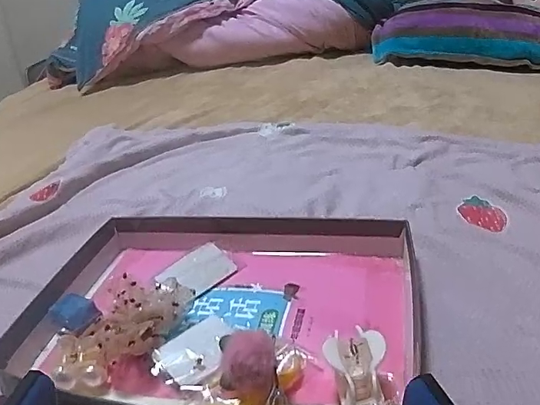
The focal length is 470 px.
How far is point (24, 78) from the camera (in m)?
2.69
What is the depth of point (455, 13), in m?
1.00
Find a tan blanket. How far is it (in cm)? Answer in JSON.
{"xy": [18, 141], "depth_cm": 101.8}
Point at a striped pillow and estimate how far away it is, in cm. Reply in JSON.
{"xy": [457, 30], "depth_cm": 99.2}
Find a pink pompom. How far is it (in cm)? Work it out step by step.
Position in the image: (248, 353)
Opposite edges: (248, 330), (248, 393)
Span in the image = 393 - 330 = 63 px
Physical span ≈ 3.9 cm
Distance from the camera = focal length * physical span / span in the image = 470 * 3.9 / 63 = 29.1 cm
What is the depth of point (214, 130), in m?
0.74
